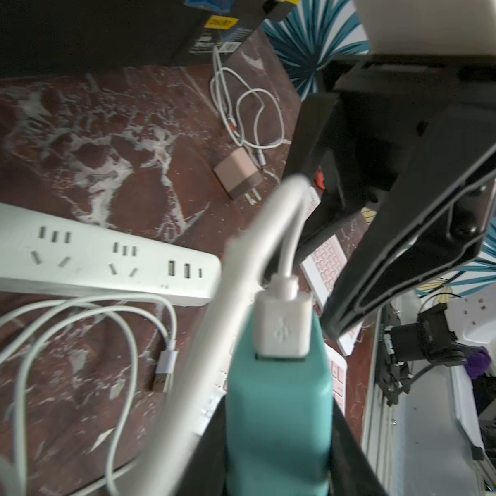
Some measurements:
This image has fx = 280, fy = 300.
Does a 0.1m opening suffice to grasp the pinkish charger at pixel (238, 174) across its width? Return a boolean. True
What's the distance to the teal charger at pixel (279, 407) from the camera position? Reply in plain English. Estimated at 0.06m.
